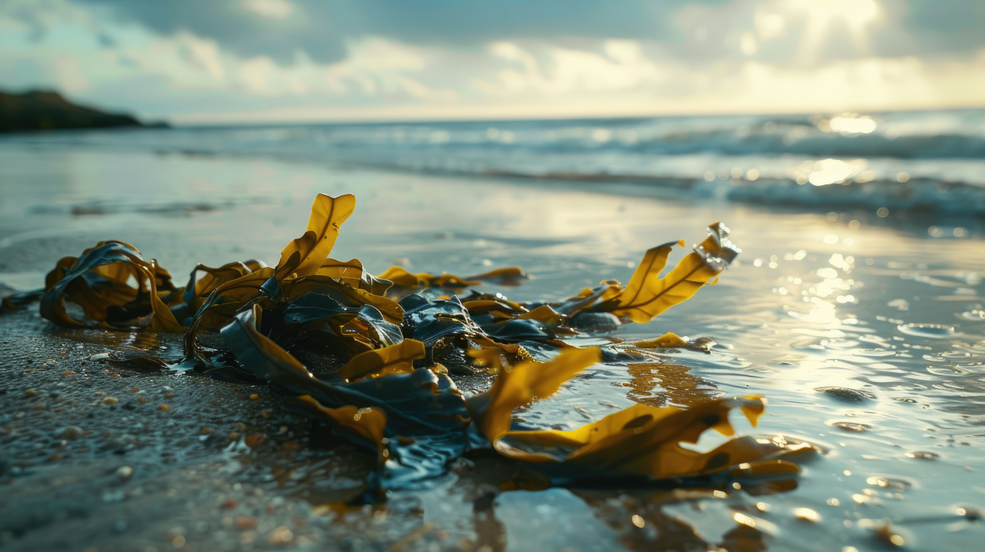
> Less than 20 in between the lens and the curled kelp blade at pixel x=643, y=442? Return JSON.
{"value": true}
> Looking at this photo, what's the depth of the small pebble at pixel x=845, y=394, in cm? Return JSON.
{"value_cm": 47.6}
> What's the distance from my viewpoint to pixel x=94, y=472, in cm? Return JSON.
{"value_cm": 35.5}
